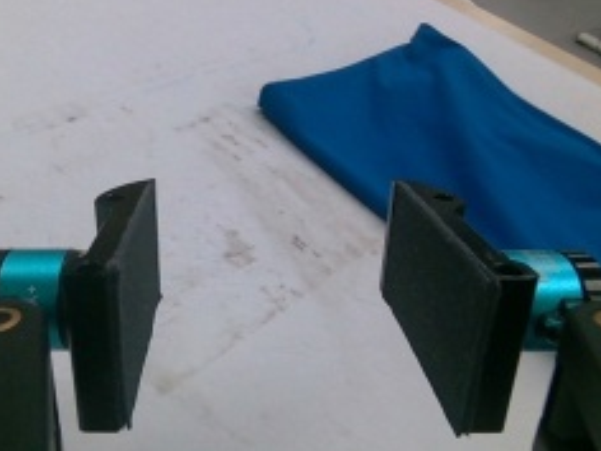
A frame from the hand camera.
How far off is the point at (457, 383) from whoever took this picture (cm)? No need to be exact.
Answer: Approximately 9 centimeters
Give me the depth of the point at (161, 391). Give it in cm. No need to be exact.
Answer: Approximately 19 centimeters
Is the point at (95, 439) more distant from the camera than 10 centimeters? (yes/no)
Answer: Yes
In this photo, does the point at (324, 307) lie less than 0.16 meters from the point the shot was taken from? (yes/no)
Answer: No
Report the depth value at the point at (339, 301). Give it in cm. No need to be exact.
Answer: Approximately 25 centimeters
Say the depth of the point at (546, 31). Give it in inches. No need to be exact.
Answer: Approximately 107 inches
